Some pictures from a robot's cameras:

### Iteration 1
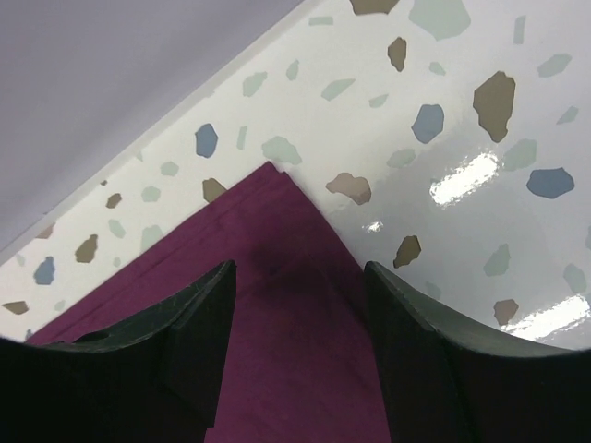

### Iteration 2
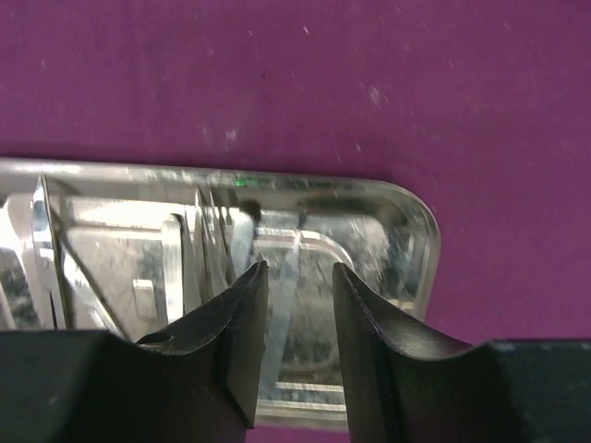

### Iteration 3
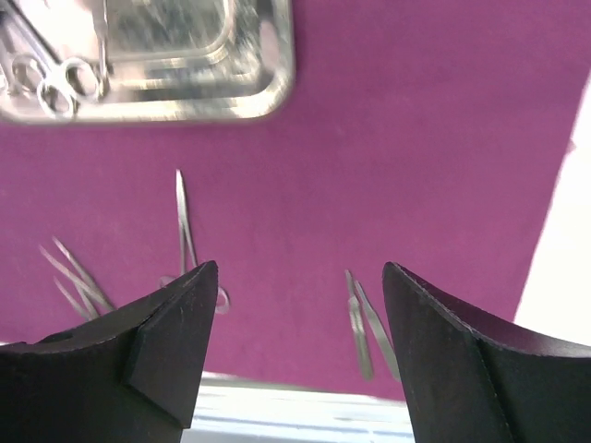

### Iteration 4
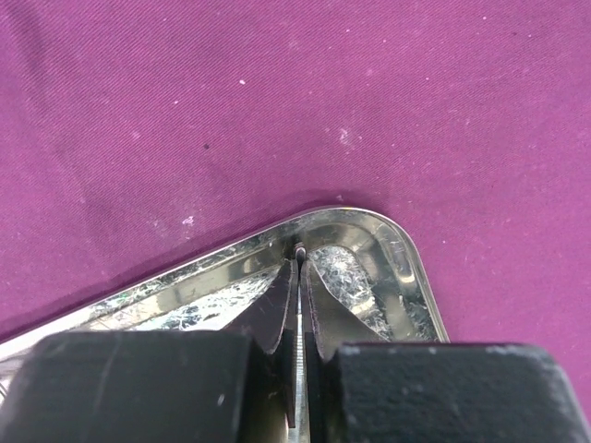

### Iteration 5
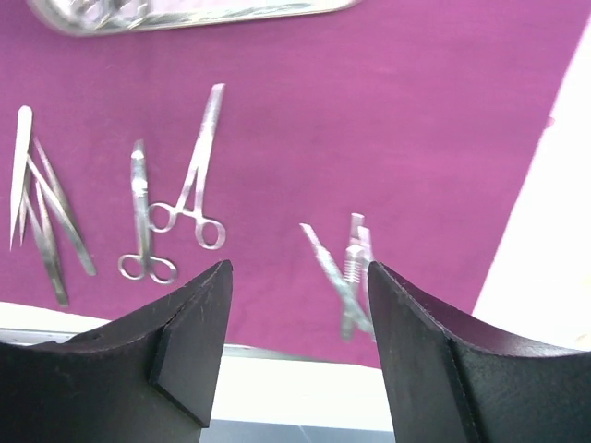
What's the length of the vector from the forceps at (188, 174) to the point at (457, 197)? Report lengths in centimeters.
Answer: That's roughly 22.9 cm.
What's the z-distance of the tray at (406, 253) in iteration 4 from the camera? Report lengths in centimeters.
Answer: The tray at (406, 253) in iteration 4 sits about 14.9 cm away.
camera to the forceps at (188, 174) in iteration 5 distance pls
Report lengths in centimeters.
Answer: The depth is 31.0 cm.
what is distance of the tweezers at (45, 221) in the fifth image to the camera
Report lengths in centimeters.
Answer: It's roughly 33.4 cm from the lens.
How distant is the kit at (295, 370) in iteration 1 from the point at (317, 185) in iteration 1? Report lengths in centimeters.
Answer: Straight line: 8.4 cm.
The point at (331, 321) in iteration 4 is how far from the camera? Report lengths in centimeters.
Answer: It's roughly 8.4 cm from the lens.
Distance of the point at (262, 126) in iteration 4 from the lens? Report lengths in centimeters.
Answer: Around 12.6 cm.
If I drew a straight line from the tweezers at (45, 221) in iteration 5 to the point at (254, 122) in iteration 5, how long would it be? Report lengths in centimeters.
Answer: About 22.0 cm, straight-line.
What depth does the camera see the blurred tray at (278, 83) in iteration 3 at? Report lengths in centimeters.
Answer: That's 22.5 cm.
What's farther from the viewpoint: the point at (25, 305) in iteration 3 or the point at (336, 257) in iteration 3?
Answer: The point at (25, 305) in iteration 3, by depth.
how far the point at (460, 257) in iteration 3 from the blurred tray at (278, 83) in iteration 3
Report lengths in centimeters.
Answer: Somewhere around 17.8 cm.
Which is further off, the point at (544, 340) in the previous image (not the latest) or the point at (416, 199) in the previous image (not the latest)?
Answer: The point at (544, 340) in the previous image (not the latest), it's more distant.
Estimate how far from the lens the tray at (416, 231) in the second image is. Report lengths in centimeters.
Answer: Around 18.0 cm.
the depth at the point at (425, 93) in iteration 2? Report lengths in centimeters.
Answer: That's 15.5 cm.
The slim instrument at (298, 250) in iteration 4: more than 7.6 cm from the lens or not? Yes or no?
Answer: yes
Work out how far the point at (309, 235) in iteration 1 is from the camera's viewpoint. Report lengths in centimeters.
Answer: It's about 16.0 cm away.
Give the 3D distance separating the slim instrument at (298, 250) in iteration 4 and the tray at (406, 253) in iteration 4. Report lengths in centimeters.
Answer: Estimated: 4.5 cm.
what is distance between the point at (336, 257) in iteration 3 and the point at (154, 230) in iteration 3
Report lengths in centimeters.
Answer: ~15.7 cm
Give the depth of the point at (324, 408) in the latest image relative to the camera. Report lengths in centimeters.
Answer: Around 40.2 cm.
